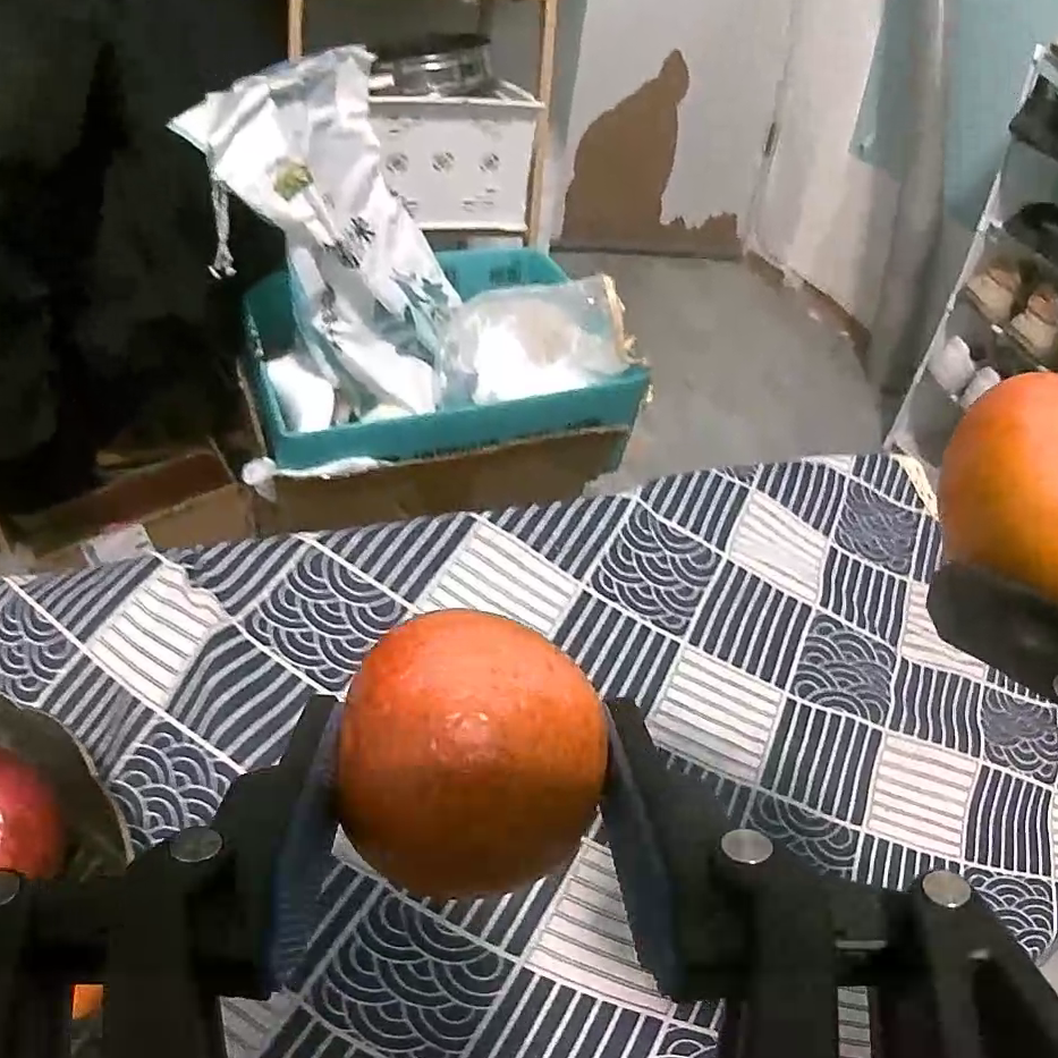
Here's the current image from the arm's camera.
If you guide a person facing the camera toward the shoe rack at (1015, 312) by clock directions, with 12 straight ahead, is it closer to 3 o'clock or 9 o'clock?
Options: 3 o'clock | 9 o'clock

9 o'clock

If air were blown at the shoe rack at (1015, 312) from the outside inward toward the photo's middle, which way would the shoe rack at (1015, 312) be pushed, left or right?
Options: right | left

left

